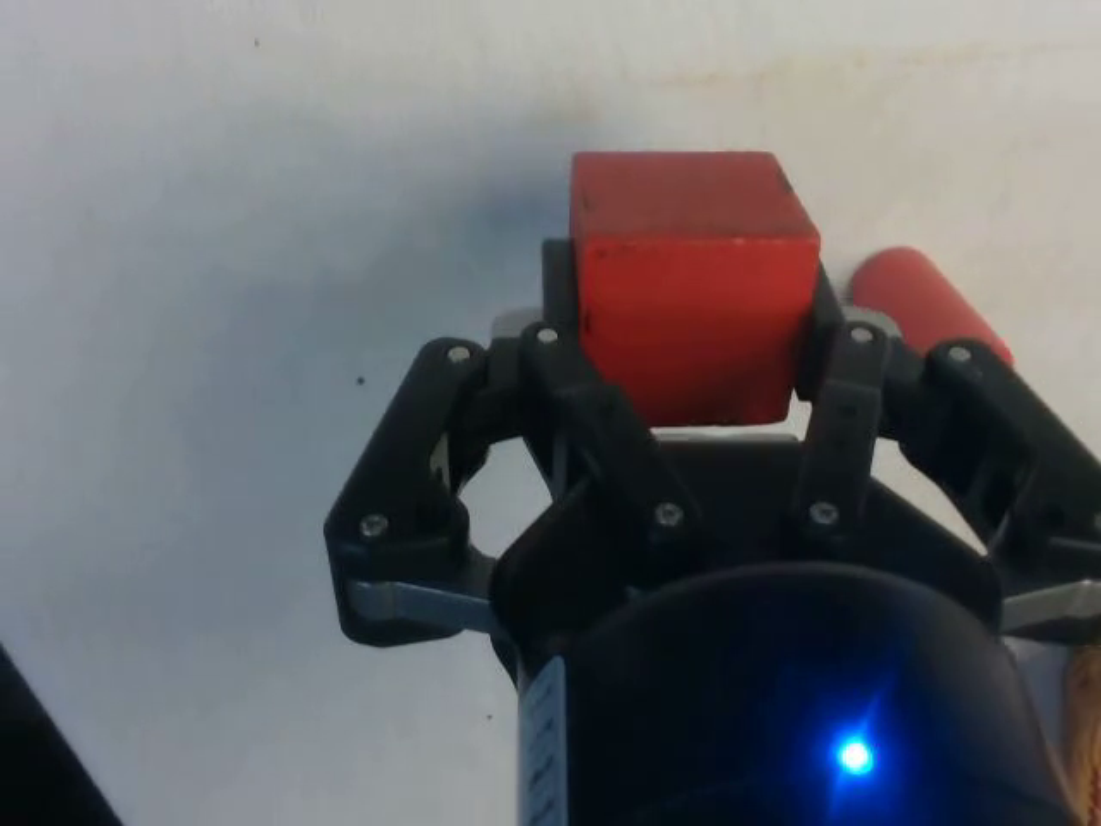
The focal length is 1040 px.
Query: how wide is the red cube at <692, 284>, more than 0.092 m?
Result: no
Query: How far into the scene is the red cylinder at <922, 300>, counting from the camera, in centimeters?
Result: 32.4 cm
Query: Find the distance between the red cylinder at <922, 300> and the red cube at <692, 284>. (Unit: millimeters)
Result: 161 mm
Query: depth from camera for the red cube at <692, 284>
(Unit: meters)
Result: 0.190 m
